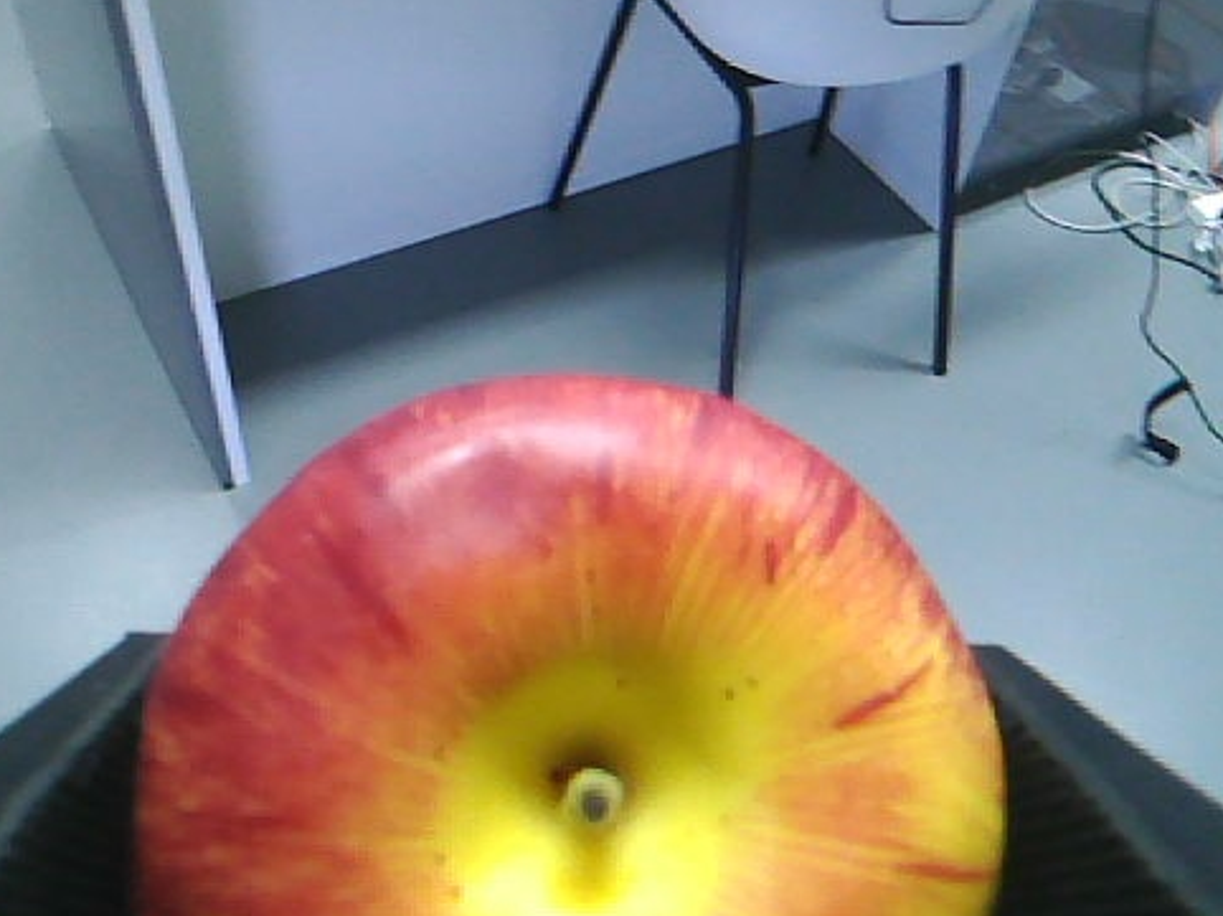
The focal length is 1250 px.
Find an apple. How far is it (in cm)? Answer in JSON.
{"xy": [569, 739], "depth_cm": 10.2}
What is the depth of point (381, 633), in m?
0.10
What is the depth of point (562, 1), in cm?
166.5
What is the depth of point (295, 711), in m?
0.10
